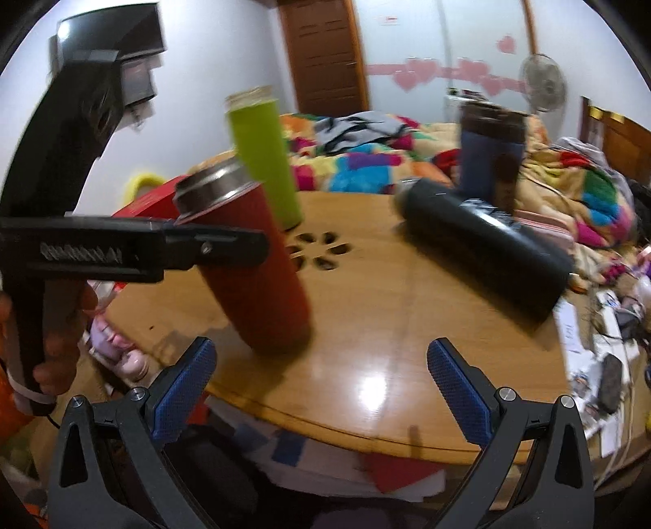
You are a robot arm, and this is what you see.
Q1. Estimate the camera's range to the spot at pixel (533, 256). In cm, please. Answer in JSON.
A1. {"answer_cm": 14.3}

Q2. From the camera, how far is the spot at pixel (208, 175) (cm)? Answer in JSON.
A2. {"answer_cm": 11.7}

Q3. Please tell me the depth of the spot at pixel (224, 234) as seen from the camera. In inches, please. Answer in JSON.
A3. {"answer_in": 4.5}

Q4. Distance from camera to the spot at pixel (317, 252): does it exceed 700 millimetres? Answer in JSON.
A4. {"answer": false}

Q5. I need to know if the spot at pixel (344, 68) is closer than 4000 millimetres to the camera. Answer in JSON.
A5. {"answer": true}

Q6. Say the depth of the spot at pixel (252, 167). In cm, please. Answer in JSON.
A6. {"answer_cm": 25.9}

